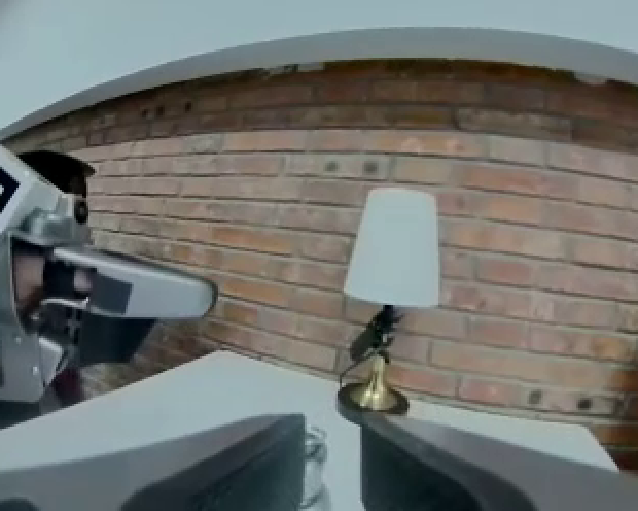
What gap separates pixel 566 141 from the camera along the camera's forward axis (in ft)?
1.61

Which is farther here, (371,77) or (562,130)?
(371,77)

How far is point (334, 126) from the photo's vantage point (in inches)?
25.78

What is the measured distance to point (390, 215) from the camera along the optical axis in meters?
0.46

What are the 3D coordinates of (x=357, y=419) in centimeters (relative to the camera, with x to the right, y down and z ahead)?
(6.2, 27.1, 47.4)

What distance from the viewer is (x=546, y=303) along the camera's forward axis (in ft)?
1.66

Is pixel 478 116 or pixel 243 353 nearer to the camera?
pixel 478 116

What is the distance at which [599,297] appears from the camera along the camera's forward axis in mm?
468

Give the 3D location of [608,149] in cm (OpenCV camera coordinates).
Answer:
(57.2, -21.4, 46.0)

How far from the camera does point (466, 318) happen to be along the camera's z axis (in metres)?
0.56

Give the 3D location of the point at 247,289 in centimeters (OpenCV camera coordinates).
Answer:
(-16.9, 8.1, 72.5)

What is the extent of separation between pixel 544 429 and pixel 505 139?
22.19 inches

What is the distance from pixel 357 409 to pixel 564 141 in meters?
0.64

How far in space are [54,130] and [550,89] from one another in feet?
5.81

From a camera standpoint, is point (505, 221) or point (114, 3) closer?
point (505, 221)

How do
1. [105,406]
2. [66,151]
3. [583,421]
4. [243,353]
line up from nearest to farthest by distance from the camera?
1. [105,406]
2. [583,421]
3. [243,353]
4. [66,151]

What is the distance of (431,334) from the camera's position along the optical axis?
0.58m

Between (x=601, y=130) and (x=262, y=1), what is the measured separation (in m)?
0.76

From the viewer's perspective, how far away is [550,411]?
492mm

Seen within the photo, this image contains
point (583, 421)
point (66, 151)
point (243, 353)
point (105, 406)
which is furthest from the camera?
point (66, 151)

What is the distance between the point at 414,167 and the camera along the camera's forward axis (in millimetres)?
597

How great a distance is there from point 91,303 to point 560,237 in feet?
2.25

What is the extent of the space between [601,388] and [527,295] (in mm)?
260
